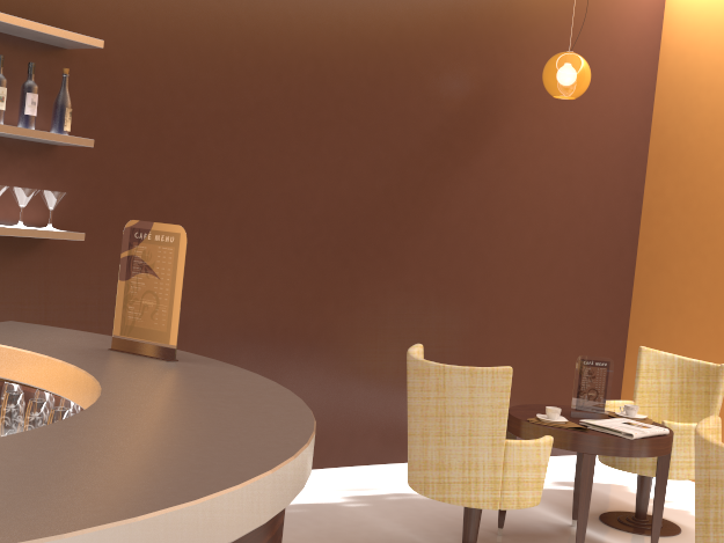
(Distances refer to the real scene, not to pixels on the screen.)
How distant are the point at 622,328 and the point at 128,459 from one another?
6.03 m

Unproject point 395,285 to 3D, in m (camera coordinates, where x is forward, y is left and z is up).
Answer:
(6.40, -0.21, -0.09)

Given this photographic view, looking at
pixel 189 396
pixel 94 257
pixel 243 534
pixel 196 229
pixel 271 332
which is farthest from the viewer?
pixel 271 332

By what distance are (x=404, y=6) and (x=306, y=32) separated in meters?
0.76

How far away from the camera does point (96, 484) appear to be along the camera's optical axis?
1711 millimetres

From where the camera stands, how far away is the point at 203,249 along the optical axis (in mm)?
5513

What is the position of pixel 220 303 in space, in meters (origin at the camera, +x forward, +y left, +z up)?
(5.63, 0.77, -0.18)

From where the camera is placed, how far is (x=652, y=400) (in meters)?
6.29

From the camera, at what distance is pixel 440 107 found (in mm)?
6472

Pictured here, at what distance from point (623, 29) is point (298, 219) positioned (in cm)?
295

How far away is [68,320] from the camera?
497 cm

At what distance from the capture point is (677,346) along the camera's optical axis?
7051 mm

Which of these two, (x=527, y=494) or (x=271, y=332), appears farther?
(x=271, y=332)

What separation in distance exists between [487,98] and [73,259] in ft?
9.77

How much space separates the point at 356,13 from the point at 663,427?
9.62 ft

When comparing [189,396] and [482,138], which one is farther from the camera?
[482,138]

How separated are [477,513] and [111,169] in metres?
2.44

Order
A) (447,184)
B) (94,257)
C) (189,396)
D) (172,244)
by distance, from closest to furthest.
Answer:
1. (189,396)
2. (172,244)
3. (94,257)
4. (447,184)

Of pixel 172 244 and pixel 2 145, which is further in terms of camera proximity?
pixel 2 145

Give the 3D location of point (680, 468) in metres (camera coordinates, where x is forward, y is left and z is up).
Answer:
(5.67, -1.78, -1.10)

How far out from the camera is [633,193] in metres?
7.39

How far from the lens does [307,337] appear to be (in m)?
6.05

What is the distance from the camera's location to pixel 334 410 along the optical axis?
6.22 meters
